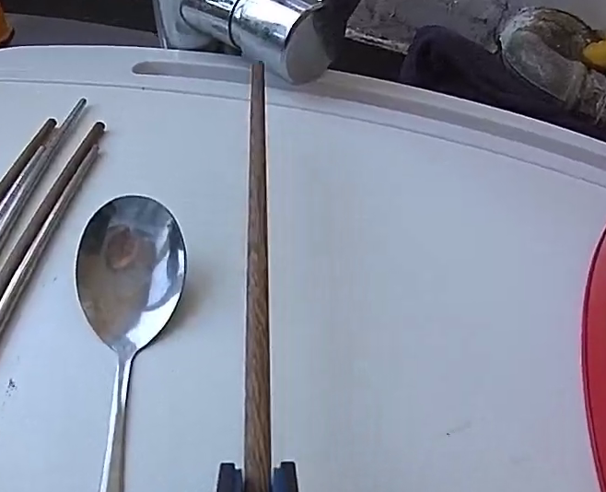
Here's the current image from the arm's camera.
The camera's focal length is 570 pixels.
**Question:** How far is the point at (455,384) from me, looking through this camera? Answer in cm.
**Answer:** 16.8

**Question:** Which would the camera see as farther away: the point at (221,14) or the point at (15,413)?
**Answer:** point at (221,14)

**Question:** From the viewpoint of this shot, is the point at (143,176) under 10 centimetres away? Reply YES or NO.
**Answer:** NO

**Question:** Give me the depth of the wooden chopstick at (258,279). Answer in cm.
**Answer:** 16.3

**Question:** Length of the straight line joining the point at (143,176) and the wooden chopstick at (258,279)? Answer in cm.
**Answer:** 8.1

